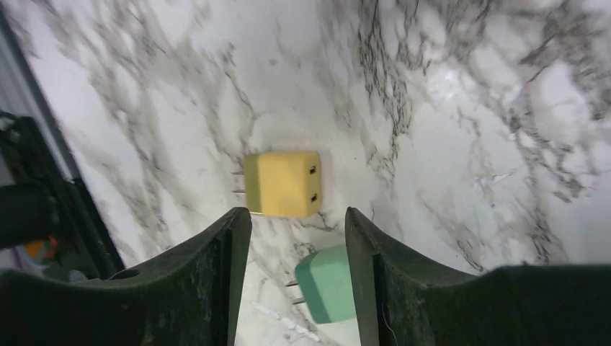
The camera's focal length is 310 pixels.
the yellow cube-shaped plug lateral offset from jaws (centimetres; count right as positive): -0.9
